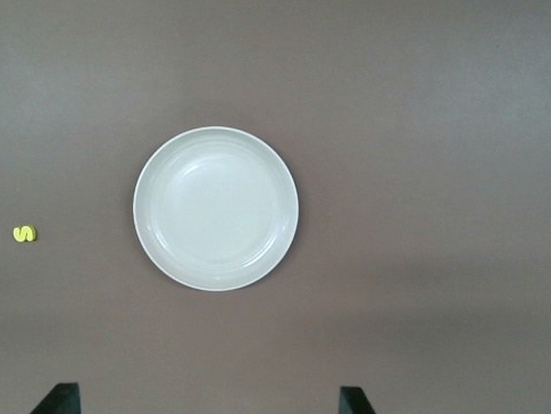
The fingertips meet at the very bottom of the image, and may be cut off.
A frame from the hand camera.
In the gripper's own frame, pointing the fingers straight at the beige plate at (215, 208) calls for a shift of 0.8 inches to the left and 1.9 inches up.
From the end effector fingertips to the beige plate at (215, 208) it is 15.4 inches.
